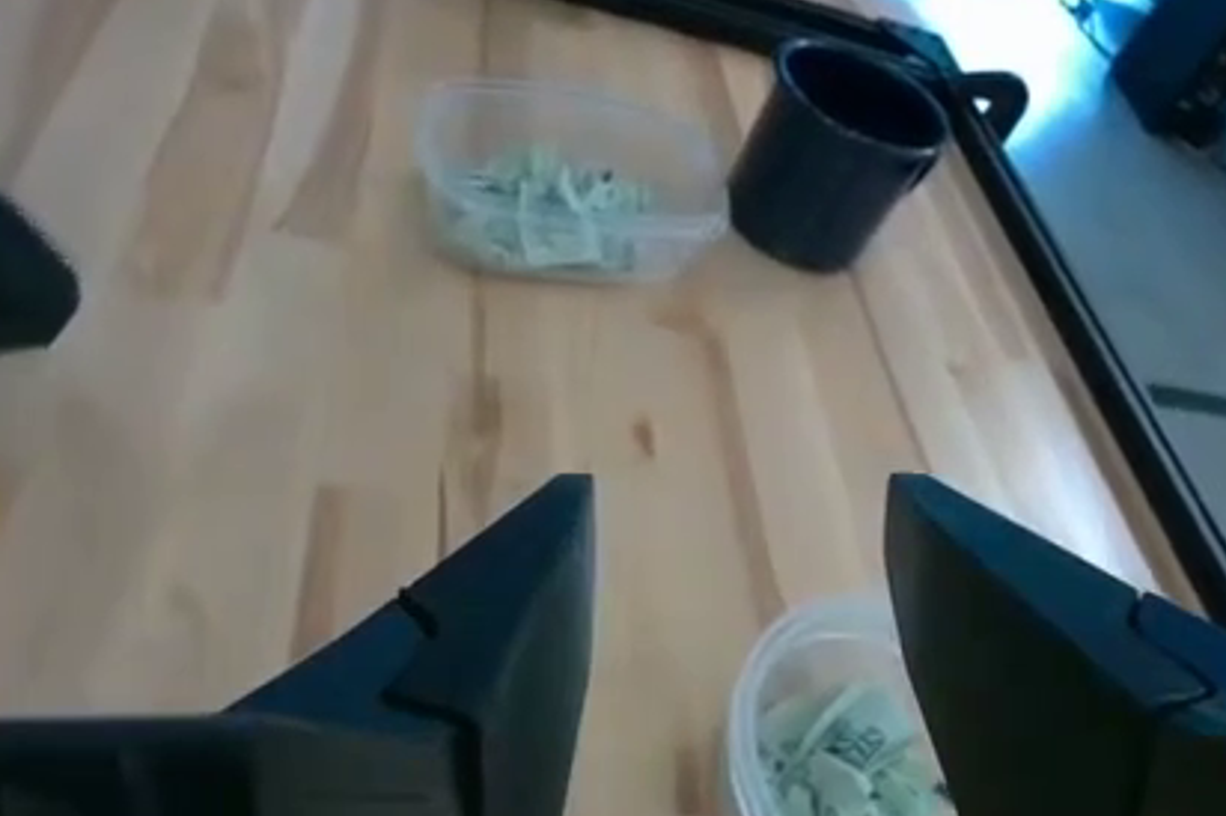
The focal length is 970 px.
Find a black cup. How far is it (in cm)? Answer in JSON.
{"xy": [843, 144], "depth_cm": 47.1}
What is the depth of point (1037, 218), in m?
0.639
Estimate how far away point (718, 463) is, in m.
0.413
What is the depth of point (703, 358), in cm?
45.4
